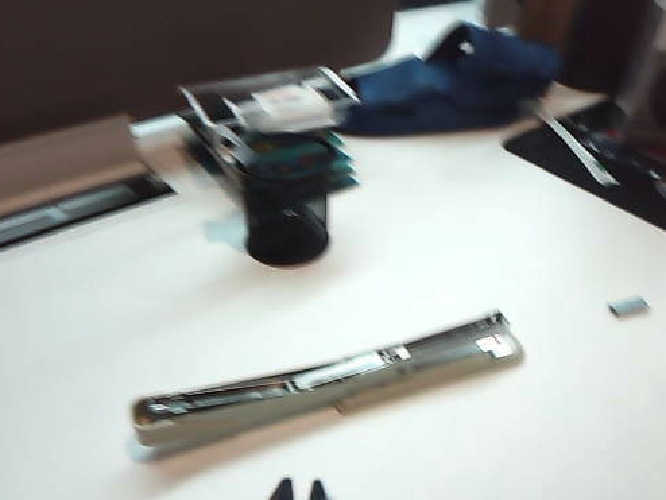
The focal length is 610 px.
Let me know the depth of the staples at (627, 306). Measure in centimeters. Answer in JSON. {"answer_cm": 53.0}
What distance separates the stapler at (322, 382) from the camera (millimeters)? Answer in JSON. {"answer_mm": 427}
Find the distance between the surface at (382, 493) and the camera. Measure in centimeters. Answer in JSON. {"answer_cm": 39.0}
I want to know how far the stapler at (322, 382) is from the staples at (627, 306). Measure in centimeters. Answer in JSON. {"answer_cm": 28.9}
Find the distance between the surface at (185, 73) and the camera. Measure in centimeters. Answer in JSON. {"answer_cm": 74.0}
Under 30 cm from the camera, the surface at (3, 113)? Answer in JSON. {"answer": false}
